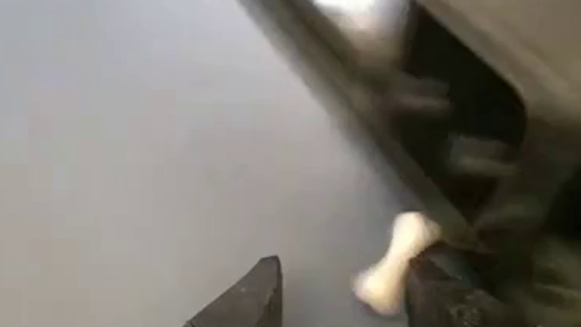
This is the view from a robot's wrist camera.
Question: Which lies at the greater depth: pixel x=262, y=223 or pixel x=505, y=315?
Answer: pixel x=262, y=223

Question: Judge whether pixel x=270, y=118 lies more than 7 cm away from the camera.
Answer: Yes.

Question: Estimate the distance between the camera and pixel x=567, y=208. Give it in centimetres.
Answer: 8.3

Question: What distance separates pixel x=250, y=261 from pixel x=73, y=16? Give it in centimetres.
Answer: 12.1

Question: I wonder if pixel x=323, y=189 is further away from the camera than pixel x=73, y=16.
Answer: No.

Question: Depth to pixel x=250, y=261, please. Give it in centimetres.
Answer: 11.5

